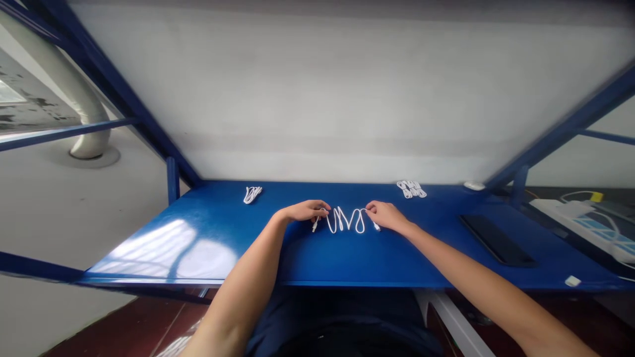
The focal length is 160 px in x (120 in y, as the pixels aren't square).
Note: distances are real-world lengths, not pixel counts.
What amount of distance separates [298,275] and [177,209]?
462 mm

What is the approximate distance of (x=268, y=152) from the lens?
53.4 centimetres

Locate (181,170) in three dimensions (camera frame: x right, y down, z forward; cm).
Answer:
(-49.8, -3.7, 56.1)

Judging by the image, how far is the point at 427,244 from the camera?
334 mm

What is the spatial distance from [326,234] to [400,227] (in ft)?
0.593

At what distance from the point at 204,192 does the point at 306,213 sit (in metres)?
0.451

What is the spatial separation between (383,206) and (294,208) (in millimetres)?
234

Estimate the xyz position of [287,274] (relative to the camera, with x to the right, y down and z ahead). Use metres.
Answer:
(-0.075, 0.271, 0.340)

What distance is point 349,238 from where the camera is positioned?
15.89 inches

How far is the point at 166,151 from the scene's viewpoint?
0.509 metres

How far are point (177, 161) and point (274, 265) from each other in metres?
0.549

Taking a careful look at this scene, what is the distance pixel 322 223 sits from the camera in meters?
0.429

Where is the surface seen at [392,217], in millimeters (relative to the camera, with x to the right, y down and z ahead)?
(173, 129, 397)

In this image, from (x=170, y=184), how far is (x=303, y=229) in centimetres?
51.8

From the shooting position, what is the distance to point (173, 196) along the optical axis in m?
0.556

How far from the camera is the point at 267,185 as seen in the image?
61.0cm

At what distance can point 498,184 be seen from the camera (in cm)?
63.0

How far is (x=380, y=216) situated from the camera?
41.1 cm
